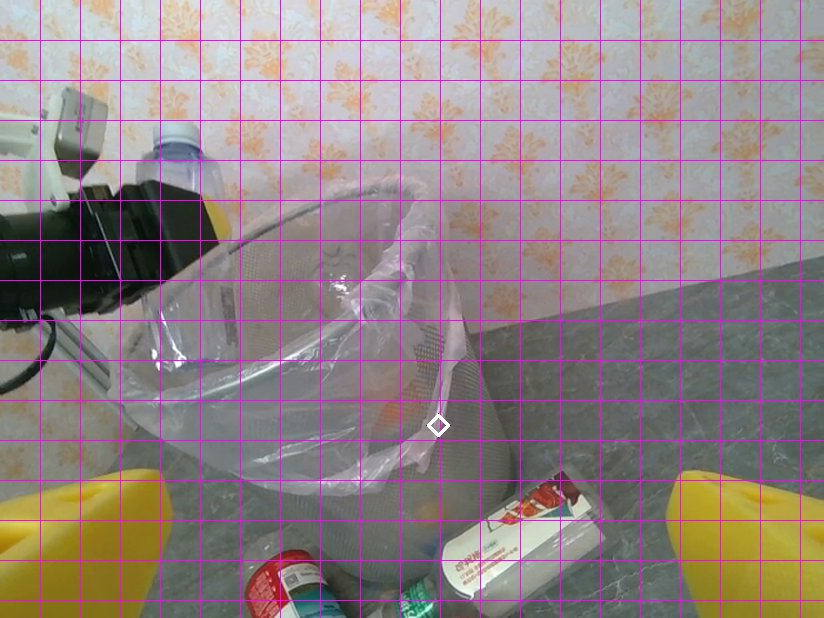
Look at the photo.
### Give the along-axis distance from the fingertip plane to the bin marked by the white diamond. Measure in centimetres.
19.5 cm

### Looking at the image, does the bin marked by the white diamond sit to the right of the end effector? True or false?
True

